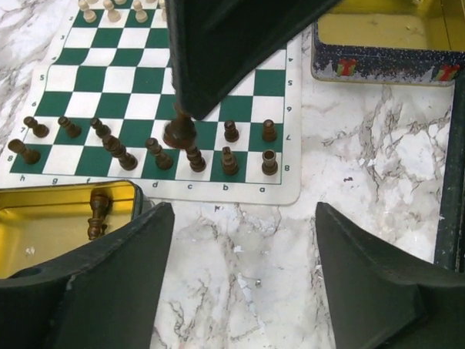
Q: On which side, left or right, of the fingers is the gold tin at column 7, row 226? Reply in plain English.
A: Left, I think.
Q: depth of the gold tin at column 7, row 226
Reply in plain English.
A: Its depth is about 0.335 m.
